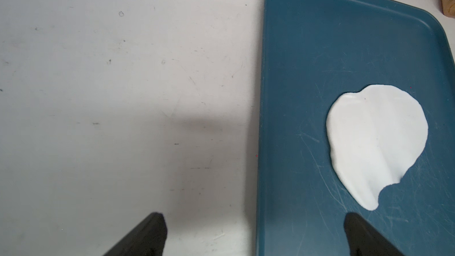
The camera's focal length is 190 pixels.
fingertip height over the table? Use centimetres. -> The drop is 7.3 cm.
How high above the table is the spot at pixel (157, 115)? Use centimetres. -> Its height is 0.0 cm.
